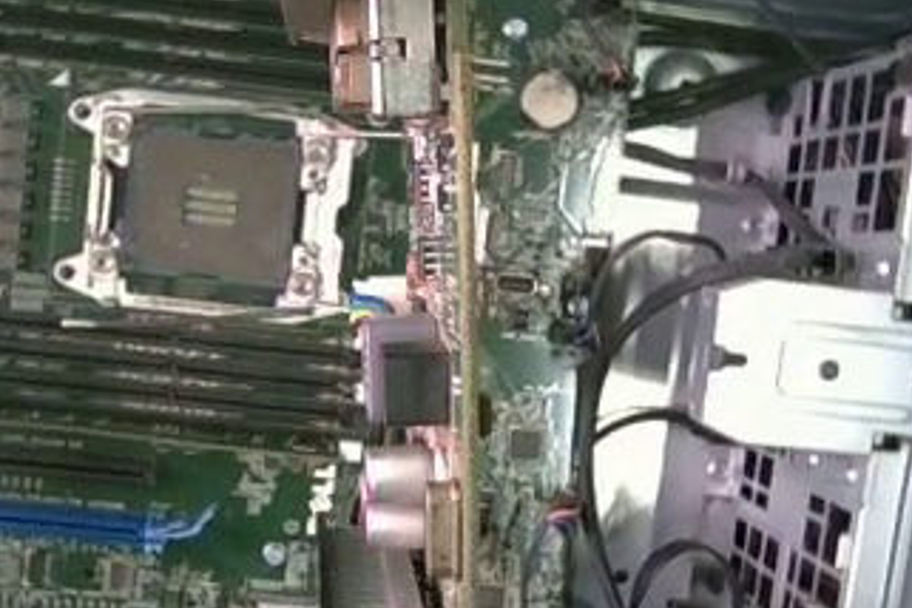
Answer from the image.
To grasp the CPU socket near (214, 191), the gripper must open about 9cm.
